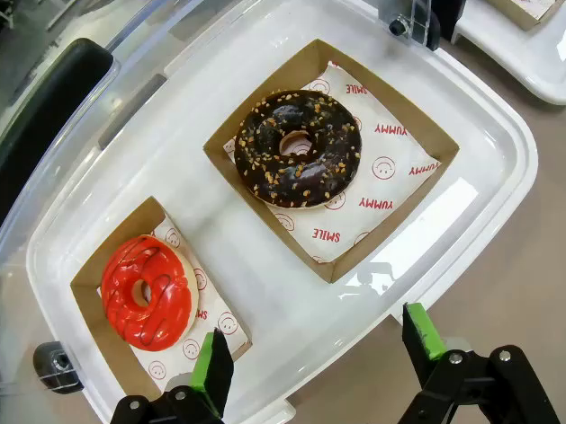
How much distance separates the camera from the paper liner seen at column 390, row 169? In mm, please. 238 mm.
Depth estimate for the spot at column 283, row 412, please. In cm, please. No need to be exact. 22 cm.
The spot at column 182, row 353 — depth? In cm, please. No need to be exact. 24 cm.
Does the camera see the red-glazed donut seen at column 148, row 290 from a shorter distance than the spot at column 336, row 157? No.
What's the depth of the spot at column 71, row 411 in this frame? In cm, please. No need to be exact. 27 cm.
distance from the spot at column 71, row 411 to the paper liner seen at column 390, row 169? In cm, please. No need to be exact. 43 cm.
